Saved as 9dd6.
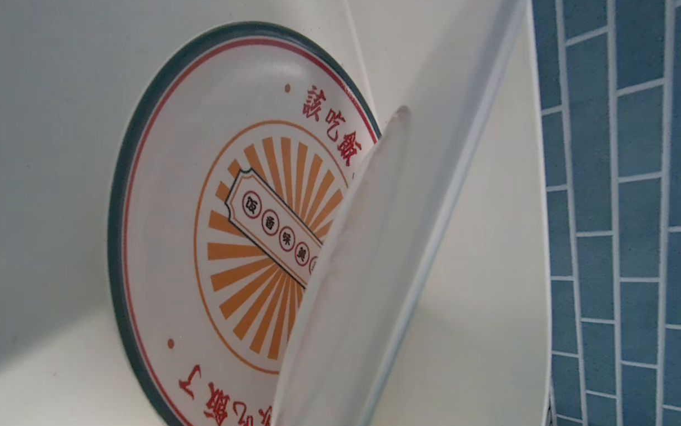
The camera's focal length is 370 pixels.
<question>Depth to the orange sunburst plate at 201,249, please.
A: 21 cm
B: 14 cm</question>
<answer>B</answer>
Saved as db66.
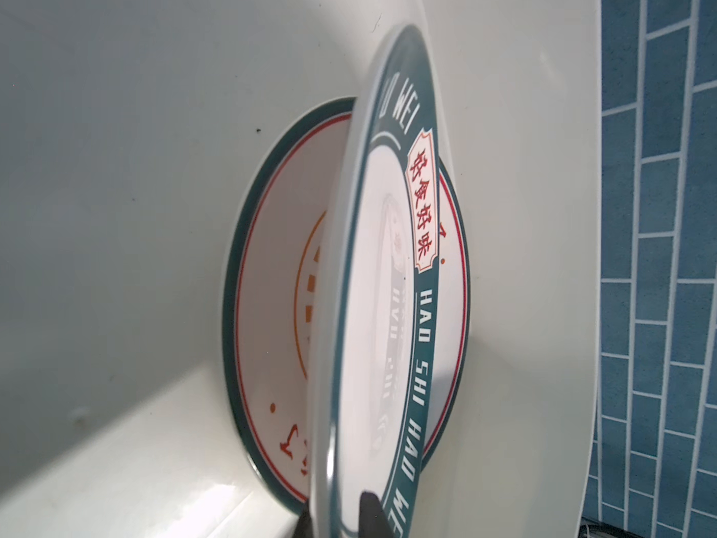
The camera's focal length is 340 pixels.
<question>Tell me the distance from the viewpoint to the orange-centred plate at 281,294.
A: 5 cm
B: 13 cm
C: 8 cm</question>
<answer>B</answer>
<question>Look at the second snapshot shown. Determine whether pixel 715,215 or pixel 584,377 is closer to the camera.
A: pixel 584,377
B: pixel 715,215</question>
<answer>A</answer>
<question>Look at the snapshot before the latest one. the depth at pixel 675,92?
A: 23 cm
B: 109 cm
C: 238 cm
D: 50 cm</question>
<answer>D</answer>
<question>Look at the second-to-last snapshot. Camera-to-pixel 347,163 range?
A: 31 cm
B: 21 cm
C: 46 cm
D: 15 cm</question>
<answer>B</answer>
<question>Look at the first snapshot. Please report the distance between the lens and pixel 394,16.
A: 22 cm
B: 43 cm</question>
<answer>A</answer>
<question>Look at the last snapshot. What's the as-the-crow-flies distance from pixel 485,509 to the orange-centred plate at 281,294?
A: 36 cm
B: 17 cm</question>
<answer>B</answer>
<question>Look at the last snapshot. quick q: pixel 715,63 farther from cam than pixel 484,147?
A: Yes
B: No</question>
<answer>A</answer>
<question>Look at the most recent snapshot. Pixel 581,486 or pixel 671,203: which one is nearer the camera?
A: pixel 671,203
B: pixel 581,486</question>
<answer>B</answer>
